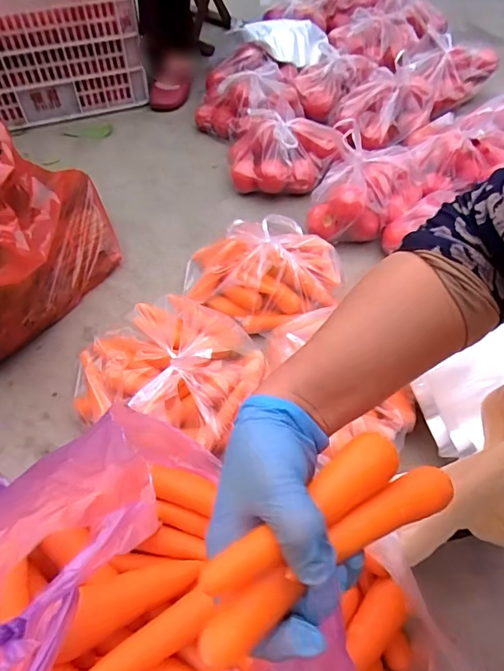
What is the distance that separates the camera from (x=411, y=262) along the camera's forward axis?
1.037ft

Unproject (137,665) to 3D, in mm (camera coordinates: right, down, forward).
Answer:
(-81, 234, 316)

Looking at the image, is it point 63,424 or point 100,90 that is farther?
point 100,90

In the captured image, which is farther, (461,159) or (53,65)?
(53,65)

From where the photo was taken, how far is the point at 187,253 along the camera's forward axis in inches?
33.53

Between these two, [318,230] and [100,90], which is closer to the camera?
[318,230]

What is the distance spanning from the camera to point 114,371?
0.633 m

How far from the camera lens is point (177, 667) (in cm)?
32.9

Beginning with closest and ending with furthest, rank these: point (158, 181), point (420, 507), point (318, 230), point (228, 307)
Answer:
1. point (420, 507)
2. point (228, 307)
3. point (318, 230)
4. point (158, 181)

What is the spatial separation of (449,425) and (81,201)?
28.62 inches

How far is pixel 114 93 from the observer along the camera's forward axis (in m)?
1.103

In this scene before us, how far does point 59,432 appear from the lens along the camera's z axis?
0.648 metres

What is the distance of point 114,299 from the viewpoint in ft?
2.598

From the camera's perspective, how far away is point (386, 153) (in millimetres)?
866

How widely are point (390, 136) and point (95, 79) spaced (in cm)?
71.2

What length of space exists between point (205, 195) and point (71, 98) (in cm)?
46.2

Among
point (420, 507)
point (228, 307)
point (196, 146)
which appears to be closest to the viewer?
point (420, 507)

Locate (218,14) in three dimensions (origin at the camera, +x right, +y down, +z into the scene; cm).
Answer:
(-9.9, -95.2, 131.8)

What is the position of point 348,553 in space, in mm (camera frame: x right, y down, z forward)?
(51, 114, 233)

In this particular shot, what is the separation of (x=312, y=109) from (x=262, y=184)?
0.305 metres

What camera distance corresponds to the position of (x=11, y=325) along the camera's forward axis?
24.60 inches

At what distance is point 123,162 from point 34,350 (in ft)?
1.582

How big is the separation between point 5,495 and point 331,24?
4.539 ft
